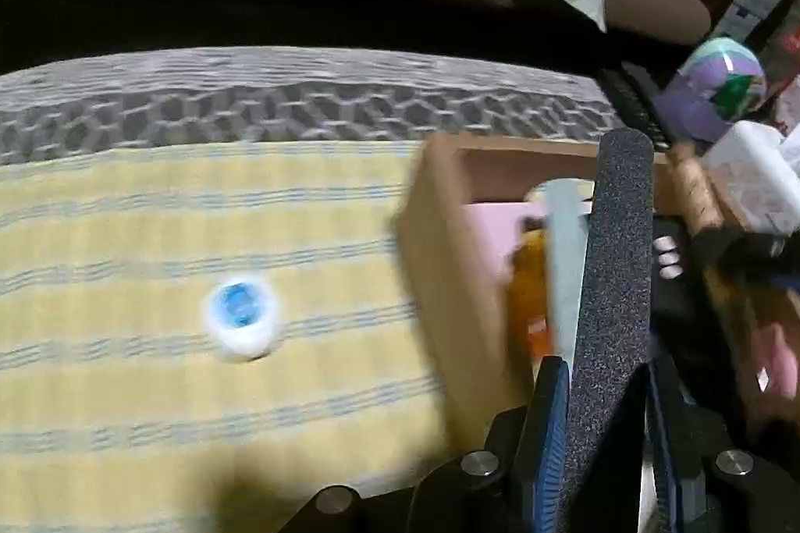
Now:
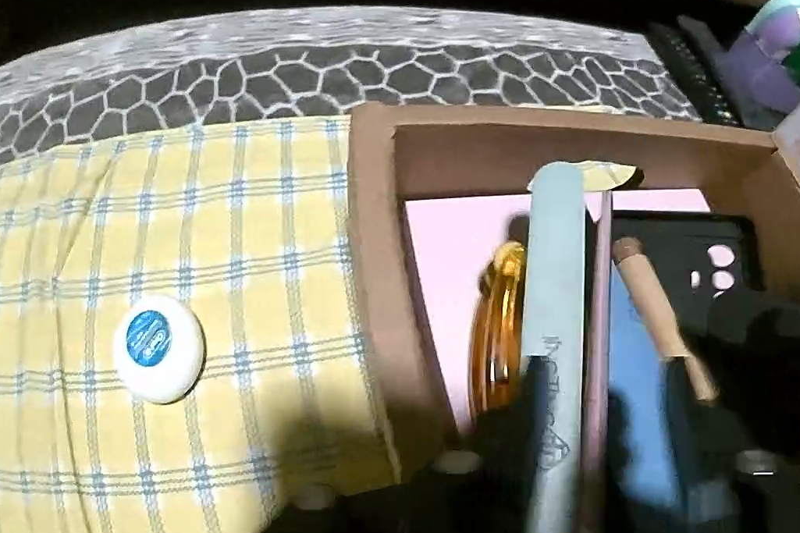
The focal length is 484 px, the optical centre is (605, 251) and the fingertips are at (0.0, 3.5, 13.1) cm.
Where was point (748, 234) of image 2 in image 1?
[685, 230]
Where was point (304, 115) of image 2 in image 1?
[342, 139]
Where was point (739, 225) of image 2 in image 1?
[679, 223]
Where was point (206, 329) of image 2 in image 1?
[282, 301]
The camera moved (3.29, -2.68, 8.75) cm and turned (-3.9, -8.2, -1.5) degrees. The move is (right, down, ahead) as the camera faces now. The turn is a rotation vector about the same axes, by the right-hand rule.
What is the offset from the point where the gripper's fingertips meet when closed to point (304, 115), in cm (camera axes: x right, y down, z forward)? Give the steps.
In image 1: (342, 139)
Lens distortion: too large to triangulate
Estimated depth: about 24.1 cm
Right of the camera: about -18.0 cm
Down from the camera: about -8.1 cm
Offset = (right, down, depth) - fingertips = (-18.0, -8.1, 24.1) - (0.0, 3.5, 13.1) = (-18.0, -11.6, 11.0) cm
Between the fingers? no
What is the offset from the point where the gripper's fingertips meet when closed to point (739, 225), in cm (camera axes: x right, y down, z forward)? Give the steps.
In image 1: (679, 223)
Lens distortion: small
Corrected for the turn = (679, 223) rotated by (3.9, 8.2, 1.5) degrees = (754, 191)
Disparity in y = 191 - 225 = -34 px
Pixels from centre = 191 - 251 = -60 px
Depth = (focal length * move down - pixels from centre * move ahead) / disparity = (484 * (-2.68) - (-60) * 8.75) / (-34) = (-1297.12 - (-525)) / (-34) = -772.12 / (-34) = 22.7 cm
Right of the camera: about 6.5 cm
Down from the camera: about -1.2 cm
Offset = (right, down, depth) - fingertips = (6.5, -1.2, 22.7) - (0.0, 3.5, 13.1) = (6.5, -4.7, 9.6) cm
Between the fingers? no
